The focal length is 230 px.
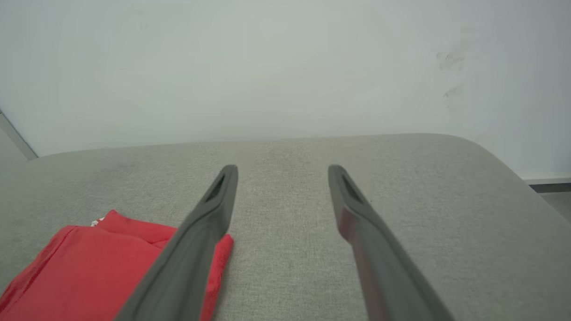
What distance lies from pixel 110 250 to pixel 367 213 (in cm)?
30.1

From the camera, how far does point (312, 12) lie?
50.6 cm

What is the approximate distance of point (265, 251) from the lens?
26.4cm

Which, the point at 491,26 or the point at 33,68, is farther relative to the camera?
the point at 33,68

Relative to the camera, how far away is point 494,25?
0.49m

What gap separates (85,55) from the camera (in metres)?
0.59

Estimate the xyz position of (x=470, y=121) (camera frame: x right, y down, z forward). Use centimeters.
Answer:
(50.1, -10.5, 61.6)

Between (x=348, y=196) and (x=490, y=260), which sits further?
(x=490, y=260)

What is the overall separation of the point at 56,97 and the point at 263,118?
660 mm

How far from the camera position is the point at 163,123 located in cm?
69.0

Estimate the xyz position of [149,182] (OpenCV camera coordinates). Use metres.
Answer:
(-0.239, 0.039, 0.394)

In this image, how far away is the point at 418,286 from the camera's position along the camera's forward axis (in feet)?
0.19

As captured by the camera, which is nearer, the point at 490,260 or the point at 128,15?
the point at 490,260

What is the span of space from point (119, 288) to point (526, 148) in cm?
97.9

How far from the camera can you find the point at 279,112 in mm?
642

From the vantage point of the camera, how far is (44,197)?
1.281 feet

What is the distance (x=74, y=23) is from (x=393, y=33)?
792 millimetres

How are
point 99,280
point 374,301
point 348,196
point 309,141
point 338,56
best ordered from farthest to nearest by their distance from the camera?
point 338,56 → point 309,141 → point 99,280 → point 348,196 → point 374,301

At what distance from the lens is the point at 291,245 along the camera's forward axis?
269mm

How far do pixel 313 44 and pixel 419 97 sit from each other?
30.6 centimetres

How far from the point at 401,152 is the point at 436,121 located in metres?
0.30

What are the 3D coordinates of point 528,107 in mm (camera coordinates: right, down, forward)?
(638, -139, 582)

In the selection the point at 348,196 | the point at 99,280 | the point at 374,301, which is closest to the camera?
the point at 374,301
